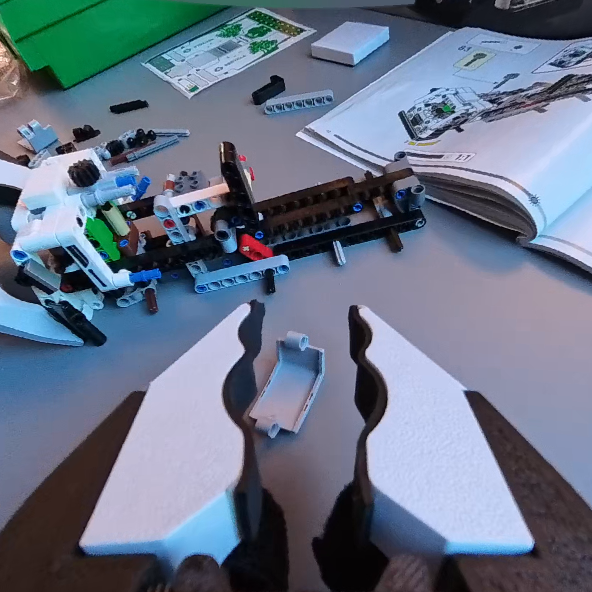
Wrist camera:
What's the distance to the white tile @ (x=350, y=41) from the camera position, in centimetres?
Somewhere near 37.6 centimetres.

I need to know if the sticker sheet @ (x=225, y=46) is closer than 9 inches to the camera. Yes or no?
No.

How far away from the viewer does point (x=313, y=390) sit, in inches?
That's 7.0 inches.

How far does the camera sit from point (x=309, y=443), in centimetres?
Roughly 16.6 centimetres.

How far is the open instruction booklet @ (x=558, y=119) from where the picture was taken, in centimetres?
It's 22.8 centimetres away.

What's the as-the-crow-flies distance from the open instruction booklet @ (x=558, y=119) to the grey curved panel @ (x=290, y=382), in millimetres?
Straight line: 202 millimetres.

